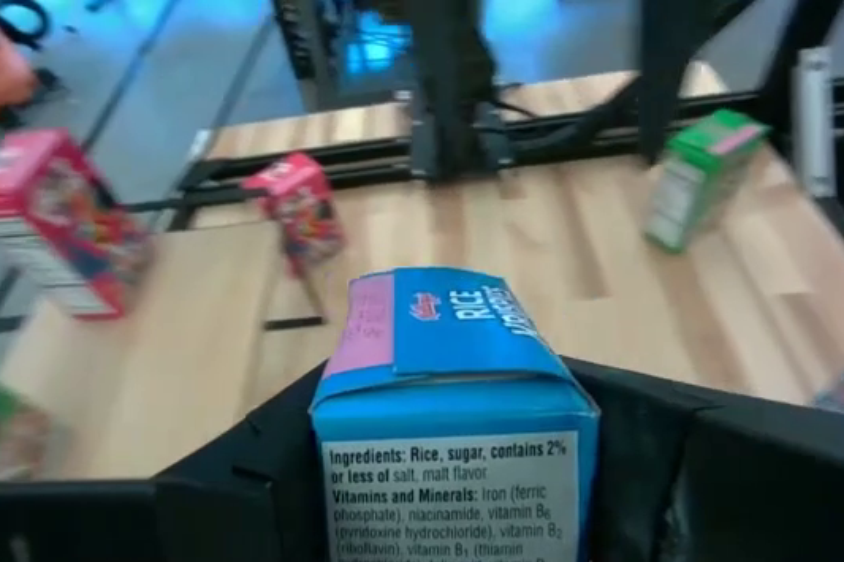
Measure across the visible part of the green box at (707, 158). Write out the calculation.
Real size ≈ 13.7 cm
Endpoints: (664, 245), (731, 111)
Size in the image = √((731 - 664)² + (245 - 111)²) = 150 px
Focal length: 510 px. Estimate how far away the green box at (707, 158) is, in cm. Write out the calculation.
Depth = focal length × real size / size in the image = 510 × 13.7 / 150 = 46.6 cm
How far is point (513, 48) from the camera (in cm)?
261.7
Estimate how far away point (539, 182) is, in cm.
63.3
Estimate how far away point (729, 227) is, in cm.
54.5
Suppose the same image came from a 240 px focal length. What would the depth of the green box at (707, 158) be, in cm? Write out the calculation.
Depth = focal length × real size / size in the image = 240 × 13.7 / 150 = 21.9 cm
